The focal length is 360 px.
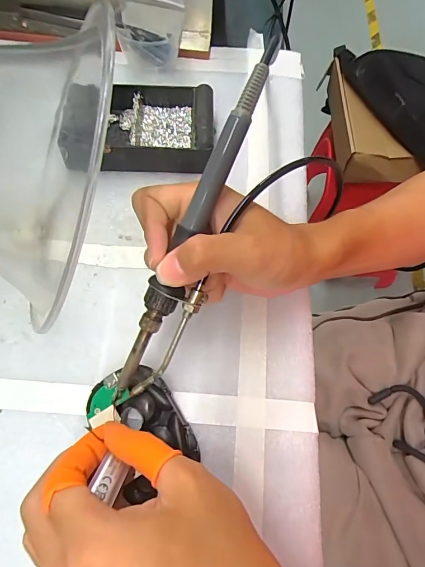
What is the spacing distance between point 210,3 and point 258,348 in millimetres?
350

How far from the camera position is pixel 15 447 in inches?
9.08

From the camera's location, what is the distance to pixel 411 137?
674 mm

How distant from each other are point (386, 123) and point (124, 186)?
641 mm

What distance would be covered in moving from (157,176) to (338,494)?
33.4cm

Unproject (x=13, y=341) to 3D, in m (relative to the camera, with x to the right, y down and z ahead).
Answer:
(-0.143, 0.042, 0.257)

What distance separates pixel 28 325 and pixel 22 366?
30 mm

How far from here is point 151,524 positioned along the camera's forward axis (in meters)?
0.154

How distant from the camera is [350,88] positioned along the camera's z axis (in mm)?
722

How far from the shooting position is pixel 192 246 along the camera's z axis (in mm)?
183

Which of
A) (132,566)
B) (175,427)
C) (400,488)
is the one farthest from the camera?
(400,488)

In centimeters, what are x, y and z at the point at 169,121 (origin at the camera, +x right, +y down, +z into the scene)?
(-4.0, -15.0, 33.0)

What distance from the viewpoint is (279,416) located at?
0.242 meters

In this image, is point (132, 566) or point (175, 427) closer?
point (132, 566)

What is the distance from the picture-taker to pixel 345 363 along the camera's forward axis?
359 mm

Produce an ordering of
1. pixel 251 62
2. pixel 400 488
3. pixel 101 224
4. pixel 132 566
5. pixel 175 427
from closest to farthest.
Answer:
pixel 132 566 → pixel 175 427 → pixel 101 224 → pixel 400 488 → pixel 251 62

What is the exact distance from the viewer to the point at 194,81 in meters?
0.379

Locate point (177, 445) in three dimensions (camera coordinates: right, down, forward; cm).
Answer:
(-2.2, 10.0, 22.0)

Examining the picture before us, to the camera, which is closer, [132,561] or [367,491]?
[132,561]

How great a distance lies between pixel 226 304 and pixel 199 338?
32 millimetres

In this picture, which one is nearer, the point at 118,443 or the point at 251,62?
the point at 118,443

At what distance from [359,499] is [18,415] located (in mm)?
289

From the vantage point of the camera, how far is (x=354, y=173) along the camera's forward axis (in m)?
0.684
